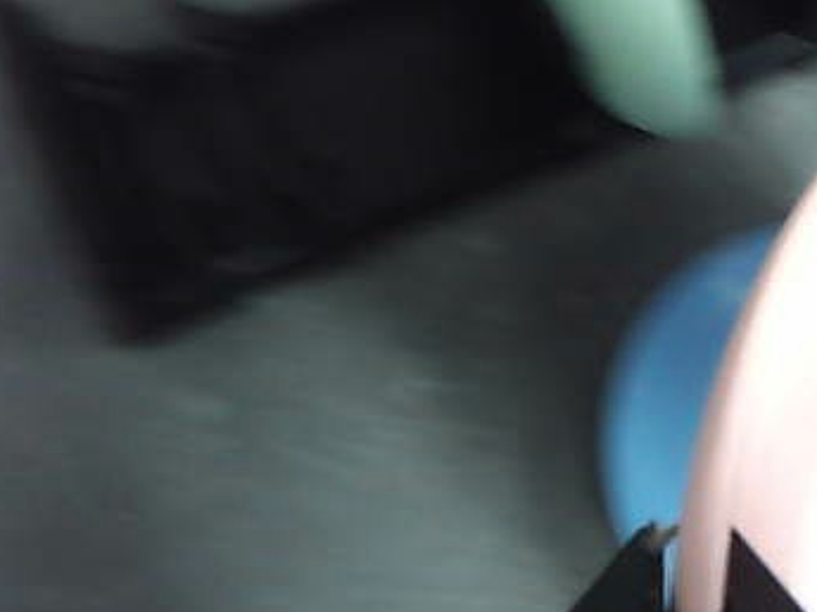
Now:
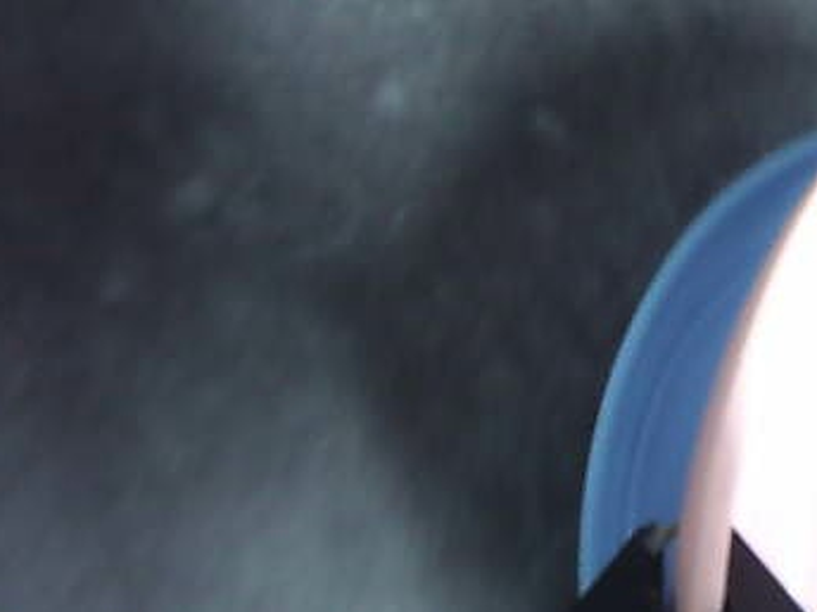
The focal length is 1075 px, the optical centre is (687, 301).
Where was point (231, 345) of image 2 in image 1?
[453, 453]
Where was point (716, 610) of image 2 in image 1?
on the gripper
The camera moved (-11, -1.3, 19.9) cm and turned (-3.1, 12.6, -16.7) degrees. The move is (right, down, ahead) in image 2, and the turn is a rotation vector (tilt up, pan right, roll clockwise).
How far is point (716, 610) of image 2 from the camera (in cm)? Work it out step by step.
Match in image 1: it moves with the camera, so can't triangulate
Depth ~ 10.1 cm
